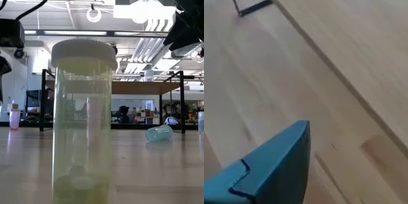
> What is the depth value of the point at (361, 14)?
roughly 256 mm
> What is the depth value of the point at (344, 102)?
roughly 380 mm
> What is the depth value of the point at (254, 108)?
roughly 389 mm
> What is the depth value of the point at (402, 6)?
roughly 257 mm
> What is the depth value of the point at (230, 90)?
roughly 406 mm
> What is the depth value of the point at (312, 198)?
roughly 327 mm
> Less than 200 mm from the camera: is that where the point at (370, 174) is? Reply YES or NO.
NO
